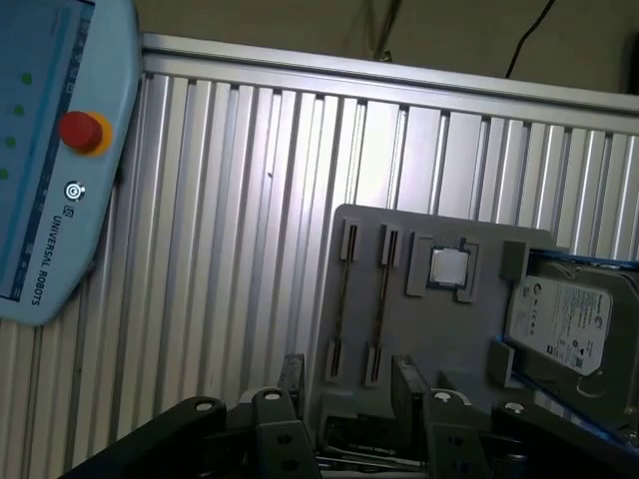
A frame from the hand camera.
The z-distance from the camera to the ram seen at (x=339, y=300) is 36.6 centimeters.
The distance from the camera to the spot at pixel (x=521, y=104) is 36.9 centimeters.
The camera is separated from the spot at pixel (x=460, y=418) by 10.0 centimeters.
